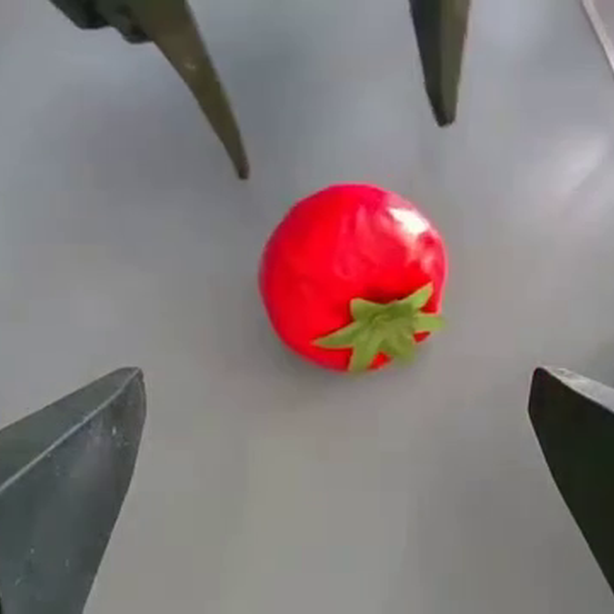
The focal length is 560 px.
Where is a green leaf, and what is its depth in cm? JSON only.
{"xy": [341, 340], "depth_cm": 19.2}
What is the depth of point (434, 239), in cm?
20.1
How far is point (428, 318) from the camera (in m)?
0.196
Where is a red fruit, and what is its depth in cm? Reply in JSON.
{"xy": [353, 266], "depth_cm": 18.6}
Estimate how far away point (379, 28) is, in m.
0.305
